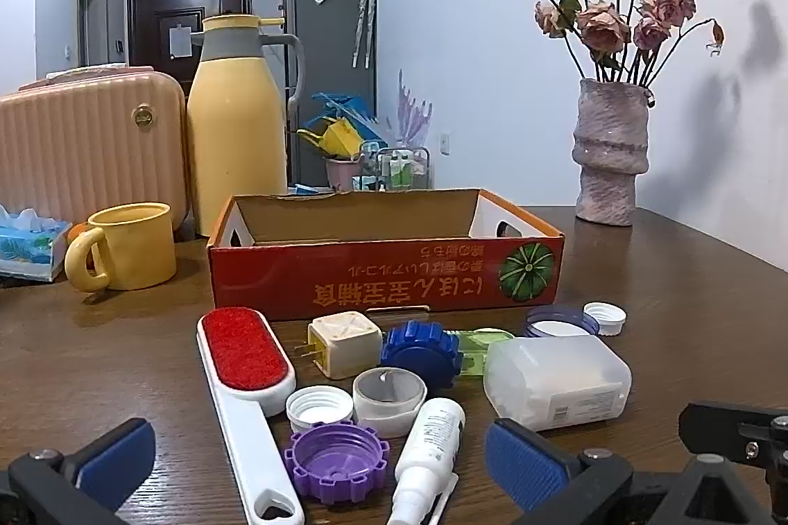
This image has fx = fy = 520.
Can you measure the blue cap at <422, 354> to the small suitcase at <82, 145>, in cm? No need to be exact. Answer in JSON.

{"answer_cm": 54}

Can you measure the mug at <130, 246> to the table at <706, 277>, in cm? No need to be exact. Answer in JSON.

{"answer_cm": 70}

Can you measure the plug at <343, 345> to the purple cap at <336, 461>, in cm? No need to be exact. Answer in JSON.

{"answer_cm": 10}

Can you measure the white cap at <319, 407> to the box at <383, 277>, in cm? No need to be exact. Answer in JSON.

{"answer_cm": 17}

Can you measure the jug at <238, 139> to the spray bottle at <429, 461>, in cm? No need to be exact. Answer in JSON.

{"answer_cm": 53}

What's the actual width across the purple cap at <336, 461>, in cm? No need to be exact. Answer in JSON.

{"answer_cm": 5}

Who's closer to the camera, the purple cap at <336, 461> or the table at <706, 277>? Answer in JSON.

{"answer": "purple cap"}

